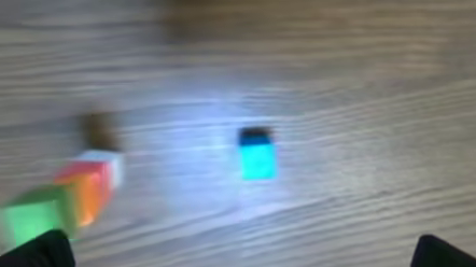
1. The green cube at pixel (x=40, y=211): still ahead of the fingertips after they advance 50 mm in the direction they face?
Yep
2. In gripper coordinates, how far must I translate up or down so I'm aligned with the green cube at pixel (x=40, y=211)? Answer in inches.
Down by 1.6 in
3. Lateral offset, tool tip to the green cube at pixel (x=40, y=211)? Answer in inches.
Left by 4.1 in
